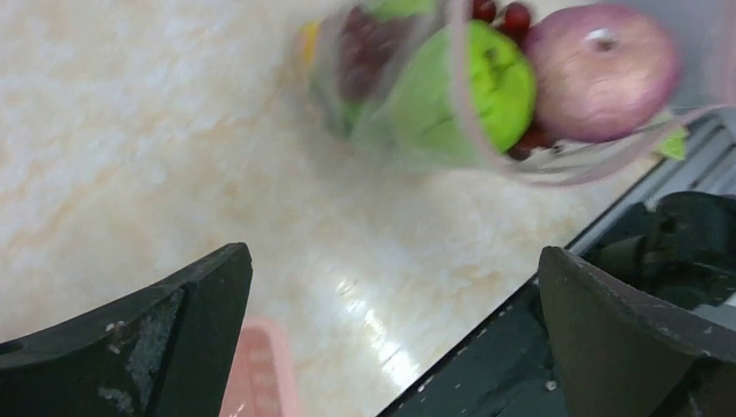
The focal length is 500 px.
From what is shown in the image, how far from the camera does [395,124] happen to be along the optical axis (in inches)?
10.09

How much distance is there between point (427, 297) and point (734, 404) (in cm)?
37.2

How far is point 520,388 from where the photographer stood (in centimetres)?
43.0

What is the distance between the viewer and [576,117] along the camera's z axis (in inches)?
9.27

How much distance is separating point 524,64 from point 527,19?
5.9 cm

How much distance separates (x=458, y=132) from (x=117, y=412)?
16.7cm

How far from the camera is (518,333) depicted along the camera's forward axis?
449 mm

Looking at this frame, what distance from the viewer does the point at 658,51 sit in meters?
0.23

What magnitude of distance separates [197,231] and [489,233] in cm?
25.6

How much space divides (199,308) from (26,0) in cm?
38.8

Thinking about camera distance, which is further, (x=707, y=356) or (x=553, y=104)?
(x=553, y=104)

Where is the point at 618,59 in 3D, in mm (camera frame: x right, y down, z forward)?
(117, -69, 225)

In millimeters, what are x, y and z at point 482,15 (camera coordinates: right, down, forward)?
(66, -110, 280)

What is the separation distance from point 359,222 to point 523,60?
0.22 metres

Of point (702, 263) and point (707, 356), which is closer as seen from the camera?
point (707, 356)

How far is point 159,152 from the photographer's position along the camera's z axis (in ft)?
1.26

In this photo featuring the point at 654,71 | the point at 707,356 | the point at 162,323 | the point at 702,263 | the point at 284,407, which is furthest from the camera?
the point at 702,263

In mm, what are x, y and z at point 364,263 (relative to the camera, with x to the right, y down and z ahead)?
(-2, 45, 418)

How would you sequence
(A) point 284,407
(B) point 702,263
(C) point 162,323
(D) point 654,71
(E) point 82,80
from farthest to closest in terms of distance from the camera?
(E) point 82,80 > (B) point 702,263 > (A) point 284,407 > (D) point 654,71 > (C) point 162,323

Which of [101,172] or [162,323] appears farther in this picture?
[101,172]

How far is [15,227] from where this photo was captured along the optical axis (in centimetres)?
34.1

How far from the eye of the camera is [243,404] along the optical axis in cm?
35.7

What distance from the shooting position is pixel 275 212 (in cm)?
40.4
